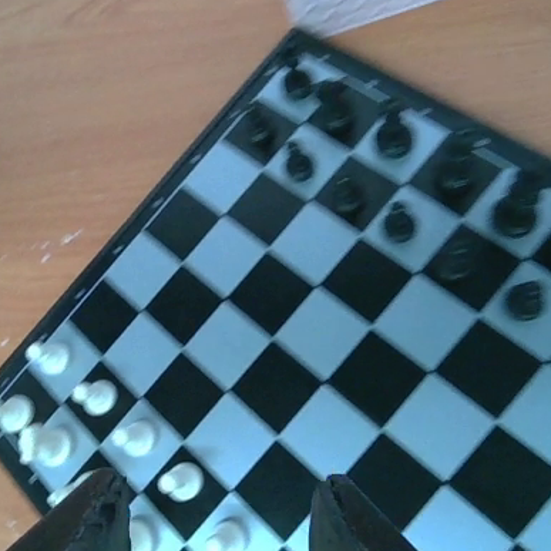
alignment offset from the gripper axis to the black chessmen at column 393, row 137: Right by 79 millimeters, then up by 22 millimeters.
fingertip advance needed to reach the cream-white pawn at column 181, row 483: 115 millimeters.
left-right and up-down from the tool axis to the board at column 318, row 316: Right by 43 millimeters, then down by 50 millimeters.
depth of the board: 257 millimeters.
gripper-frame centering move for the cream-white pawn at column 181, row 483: Left by 19 millimeters, then down by 113 millimeters.
